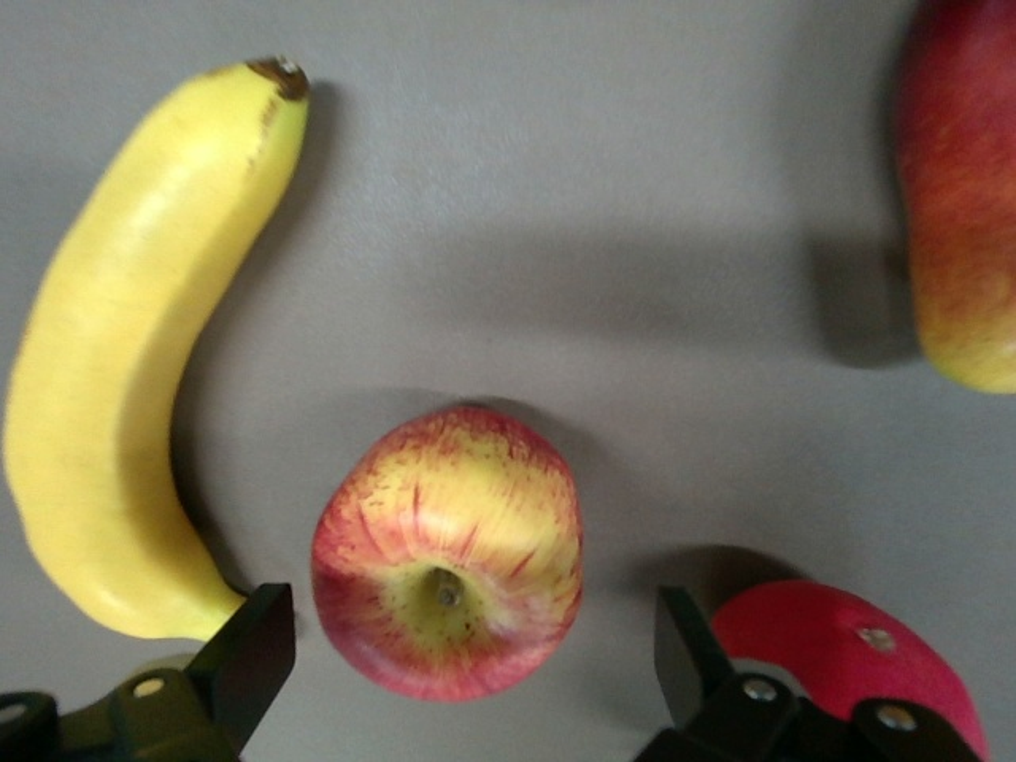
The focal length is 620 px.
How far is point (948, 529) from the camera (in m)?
0.199
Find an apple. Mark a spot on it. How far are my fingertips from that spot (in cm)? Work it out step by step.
Where the fingertips would meet: at (474, 620), depth ≈ 16.4 cm
Apple: at (448, 551), depth ≈ 14.3 cm
Forward = object depth - fingertip depth = 14.3 - 16.4 = -2.1 cm
Right of the fingertips ≈ -0.5 cm
Down from the fingertips ≈ -2.4 cm
Total distance = sqrt(forward^2 + right^2 + down^2) = sqrt((-2.1)^2 + (-0.5)^2 + (-2.4)^2) = 3.2 cm
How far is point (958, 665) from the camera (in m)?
0.211
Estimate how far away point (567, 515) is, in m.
0.154
